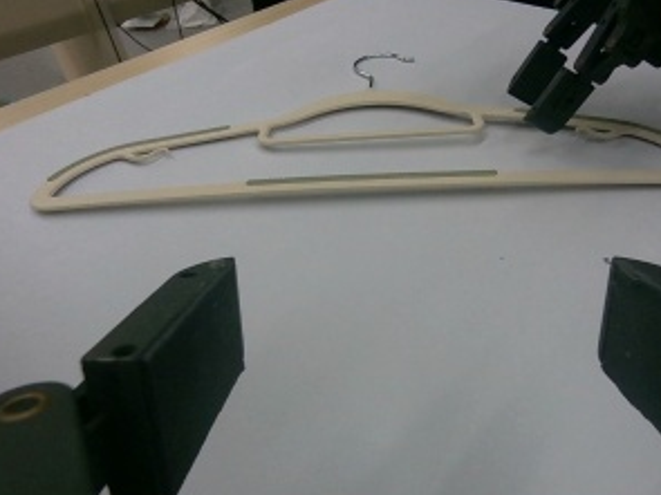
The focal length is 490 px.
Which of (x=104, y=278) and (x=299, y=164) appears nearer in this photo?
(x=104, y=278)

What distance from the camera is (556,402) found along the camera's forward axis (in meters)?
0.184

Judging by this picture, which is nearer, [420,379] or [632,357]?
[632,357]

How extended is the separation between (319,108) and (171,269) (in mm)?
172

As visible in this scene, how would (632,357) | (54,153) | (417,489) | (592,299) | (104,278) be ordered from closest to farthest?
(632,357) < (417,489) < (592,299) < (104,278) < (54,153)

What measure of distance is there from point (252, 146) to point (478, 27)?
28.2 cm

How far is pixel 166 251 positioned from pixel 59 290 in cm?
5.4

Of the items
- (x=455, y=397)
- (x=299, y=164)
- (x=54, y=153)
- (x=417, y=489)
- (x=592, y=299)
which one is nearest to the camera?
(x=417, y=489)

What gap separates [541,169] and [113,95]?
0.343m

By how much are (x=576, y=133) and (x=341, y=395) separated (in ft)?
0.818

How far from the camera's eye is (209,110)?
38.7 centimetres

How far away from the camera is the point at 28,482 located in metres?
0.053

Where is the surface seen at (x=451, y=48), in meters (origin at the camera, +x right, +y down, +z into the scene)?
(0.113, -0.185, 0.440)

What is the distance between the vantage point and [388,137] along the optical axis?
33.3 centimetres

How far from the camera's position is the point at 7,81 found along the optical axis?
1.966 metres

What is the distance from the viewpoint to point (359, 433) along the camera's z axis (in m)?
0.185

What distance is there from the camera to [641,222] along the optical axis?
25.2 cm

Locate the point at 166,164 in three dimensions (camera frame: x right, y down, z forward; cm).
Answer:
(-10.8, -5.5, 33.5)

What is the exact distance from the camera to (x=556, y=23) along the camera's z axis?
304 mm

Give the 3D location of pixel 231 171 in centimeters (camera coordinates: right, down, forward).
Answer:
(-6.3, -4.9, 32.3)

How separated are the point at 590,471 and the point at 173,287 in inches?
6.30

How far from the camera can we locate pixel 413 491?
167mm

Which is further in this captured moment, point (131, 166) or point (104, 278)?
point (131, 166)
